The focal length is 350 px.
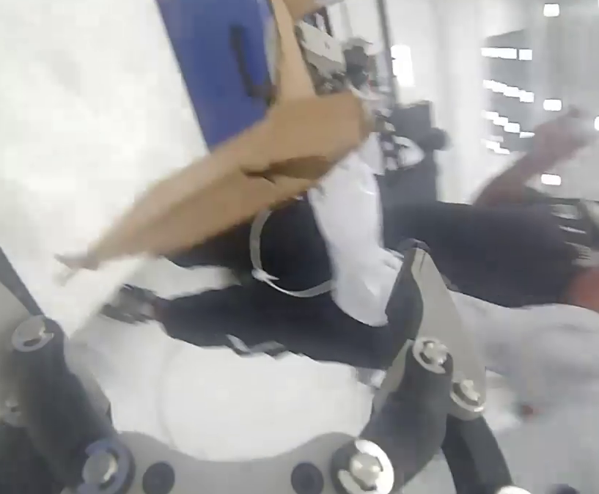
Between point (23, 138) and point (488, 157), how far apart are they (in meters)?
7.041

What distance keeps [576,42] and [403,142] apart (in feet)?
14.629

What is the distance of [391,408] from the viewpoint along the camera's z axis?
7.6 centimetres

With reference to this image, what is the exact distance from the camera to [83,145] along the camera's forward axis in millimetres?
372

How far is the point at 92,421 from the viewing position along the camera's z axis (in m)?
0.063

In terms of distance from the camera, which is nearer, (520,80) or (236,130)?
(236,130)

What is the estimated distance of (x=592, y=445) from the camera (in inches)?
12.62

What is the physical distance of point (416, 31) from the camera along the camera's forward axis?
6486 mm

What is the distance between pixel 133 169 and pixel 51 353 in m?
0.446

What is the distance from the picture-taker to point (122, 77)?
0.448 m

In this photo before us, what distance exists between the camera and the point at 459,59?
6.489m

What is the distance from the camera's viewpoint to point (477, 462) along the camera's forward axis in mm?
79

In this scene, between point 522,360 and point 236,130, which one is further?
point 236,130

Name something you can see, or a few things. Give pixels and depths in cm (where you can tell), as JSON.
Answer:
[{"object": "carton", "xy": [260, 166]}, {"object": "blue cabinet", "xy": [215, 39], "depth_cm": 64.5}]

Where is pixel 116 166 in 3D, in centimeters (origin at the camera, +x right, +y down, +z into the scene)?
(-23.7, -10.6, 42.2)

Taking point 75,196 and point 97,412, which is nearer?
point 97,412

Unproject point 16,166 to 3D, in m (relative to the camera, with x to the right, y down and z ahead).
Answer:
(-0.267, -0.076, 0.287)

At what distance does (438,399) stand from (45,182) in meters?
0.386
